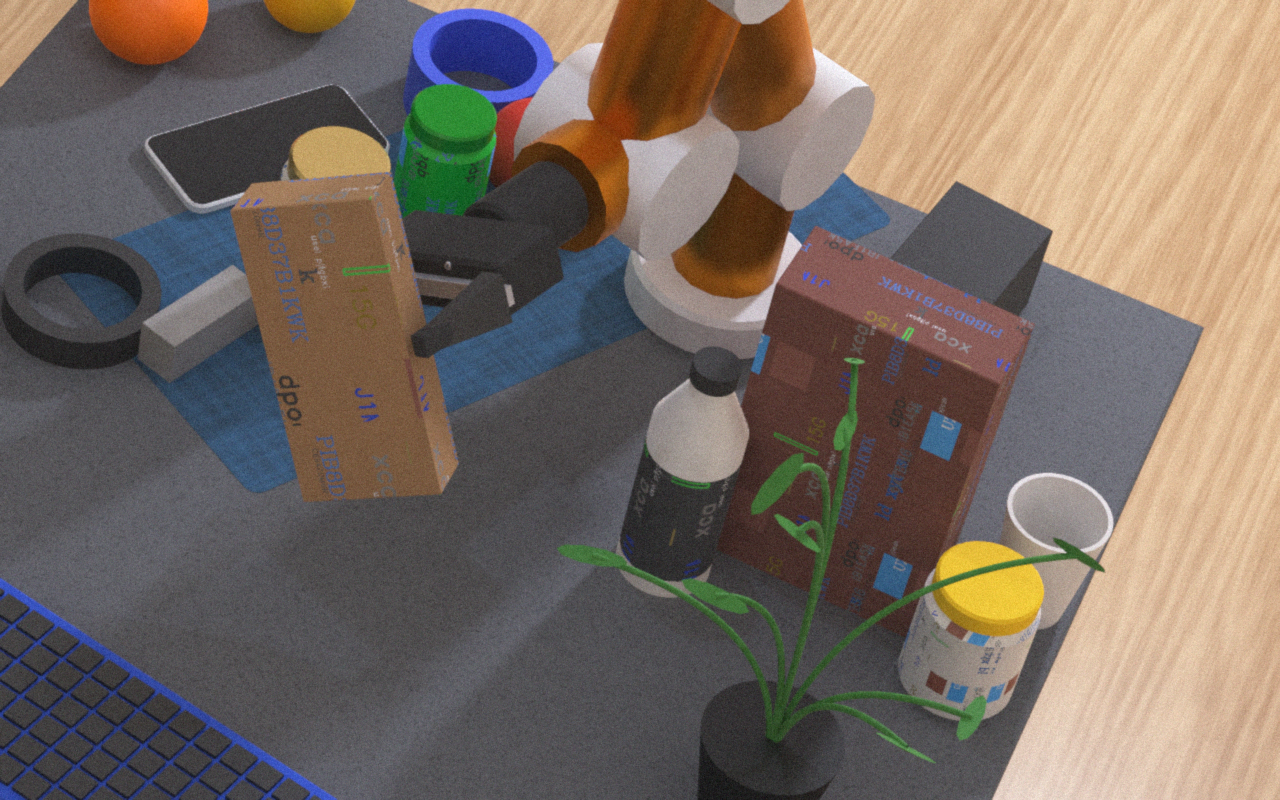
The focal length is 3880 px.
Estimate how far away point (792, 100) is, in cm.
243.7
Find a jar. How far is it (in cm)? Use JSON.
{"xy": [445, 150], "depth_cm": 254.2}
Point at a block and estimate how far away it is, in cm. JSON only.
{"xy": [198, 325], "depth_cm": 246.8}
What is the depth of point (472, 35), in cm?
272.0
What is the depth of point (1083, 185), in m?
3.78
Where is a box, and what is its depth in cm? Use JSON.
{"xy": [902, 430], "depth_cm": 233.0}
